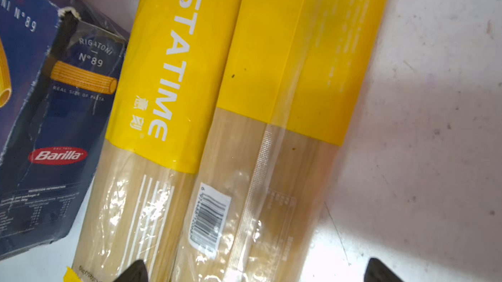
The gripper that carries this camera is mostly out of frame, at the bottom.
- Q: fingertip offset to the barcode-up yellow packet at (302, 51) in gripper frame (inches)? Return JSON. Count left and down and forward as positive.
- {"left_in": -1.1, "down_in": -2.6, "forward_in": 2.9}
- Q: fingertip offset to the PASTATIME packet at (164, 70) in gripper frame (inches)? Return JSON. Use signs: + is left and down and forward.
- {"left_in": 2.2, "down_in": -2.0, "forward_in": 4.0}
